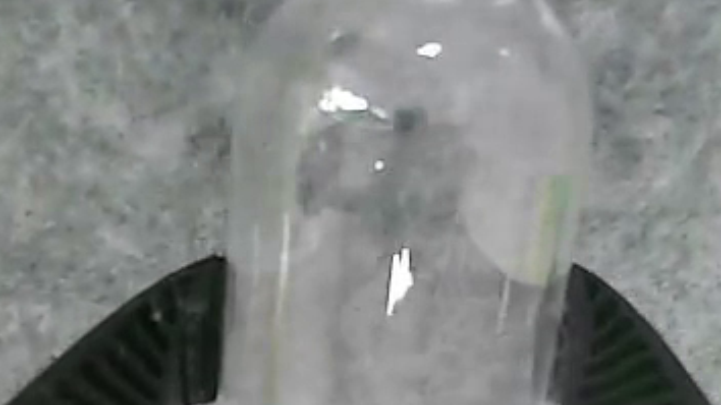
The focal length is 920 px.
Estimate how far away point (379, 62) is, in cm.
12.1
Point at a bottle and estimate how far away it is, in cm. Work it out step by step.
Position in the image: (412, 127)
Edge pixels: (231, 219), (568, 245)
Apparent span = √((568 − 231)² + (245 − 219)²) = 338 px
Real span ≈ 4.8 cm
Depth = focal length × real span ÷ apparent span = 920 × 4.8 ÷ 338 = 13.1 cm
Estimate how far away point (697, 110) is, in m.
0.14
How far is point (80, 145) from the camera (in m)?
0.13
